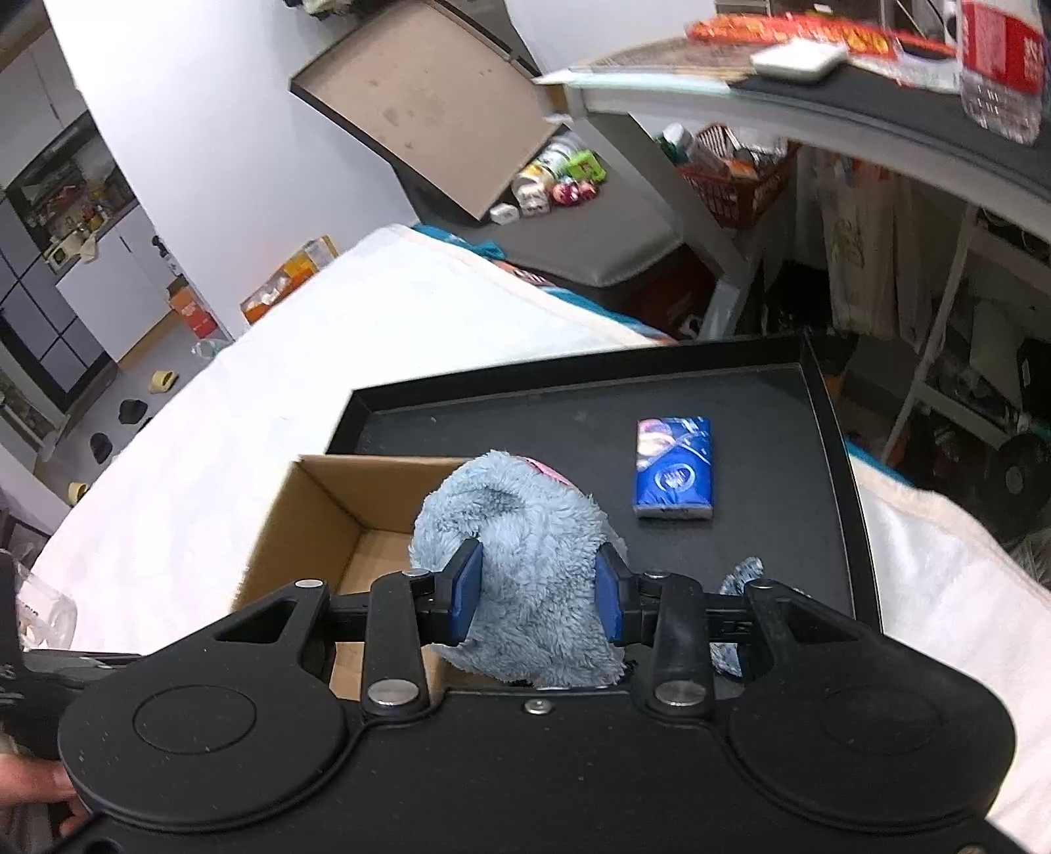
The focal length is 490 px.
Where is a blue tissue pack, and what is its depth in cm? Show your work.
Pixel: (673, 449)
Edges: (636, 469), (710, 467)
Size in pixels = √((710 - 636)² + (469 - 467)²) = 74 px
Physical size ≈ 4.9 cm
Depth = focal length · physical size / size in pixels = 490 · 4.9 / 74 = 32.4 cm
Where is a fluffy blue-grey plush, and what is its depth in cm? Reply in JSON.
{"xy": [542, 532], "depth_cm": 12.9}
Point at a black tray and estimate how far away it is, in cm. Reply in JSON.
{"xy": [786, 493], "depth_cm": 29.7}
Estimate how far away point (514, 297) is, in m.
0.507
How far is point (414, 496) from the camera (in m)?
0.300
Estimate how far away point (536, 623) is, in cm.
12.5
